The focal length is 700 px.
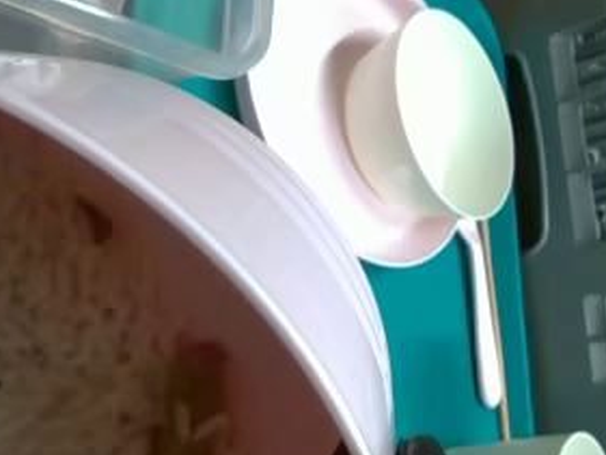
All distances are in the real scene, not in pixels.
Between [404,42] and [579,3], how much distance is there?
0.669 feet

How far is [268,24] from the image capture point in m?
0.212

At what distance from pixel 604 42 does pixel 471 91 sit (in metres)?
0.139

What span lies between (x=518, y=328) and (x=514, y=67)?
193mm

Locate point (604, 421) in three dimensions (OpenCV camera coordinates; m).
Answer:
(0.198, 0.127, 0.440)

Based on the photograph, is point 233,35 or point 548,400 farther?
point 548,400

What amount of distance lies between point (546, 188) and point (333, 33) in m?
0.200

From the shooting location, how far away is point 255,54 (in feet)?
0.678

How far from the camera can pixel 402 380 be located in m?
0.384

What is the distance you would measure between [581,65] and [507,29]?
67mm

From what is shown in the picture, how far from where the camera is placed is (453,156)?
38.0 cm

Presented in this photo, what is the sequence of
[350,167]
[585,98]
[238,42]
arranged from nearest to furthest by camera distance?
[238,42] → [350,167] → [585,98]

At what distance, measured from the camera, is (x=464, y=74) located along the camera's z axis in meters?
0.395

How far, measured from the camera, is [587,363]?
0.450 metres

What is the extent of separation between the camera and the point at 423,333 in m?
0.407

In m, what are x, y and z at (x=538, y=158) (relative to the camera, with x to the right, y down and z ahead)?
(0.170, -0.050, 0.489)

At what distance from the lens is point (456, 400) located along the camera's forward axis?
1.373 ft

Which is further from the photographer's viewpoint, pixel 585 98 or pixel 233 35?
pixel 585 98

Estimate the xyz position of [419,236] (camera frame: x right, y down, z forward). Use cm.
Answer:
(6.7, 0.5, 39.4)

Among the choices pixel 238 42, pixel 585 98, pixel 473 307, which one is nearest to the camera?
pixel 238 42

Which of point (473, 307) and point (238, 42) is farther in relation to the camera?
point (473, 307)

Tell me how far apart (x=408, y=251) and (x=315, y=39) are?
12.5 cm

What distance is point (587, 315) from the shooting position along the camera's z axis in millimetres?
453
